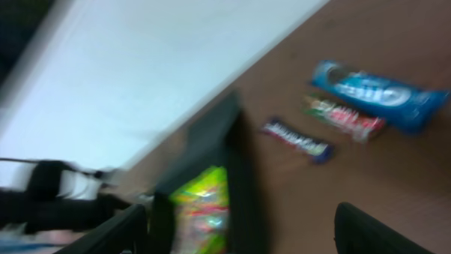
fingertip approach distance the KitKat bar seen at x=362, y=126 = 0.208 m
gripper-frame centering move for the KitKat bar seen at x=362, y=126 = Right by 0.154 m; down by 0.045 m
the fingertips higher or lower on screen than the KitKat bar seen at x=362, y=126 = Lower
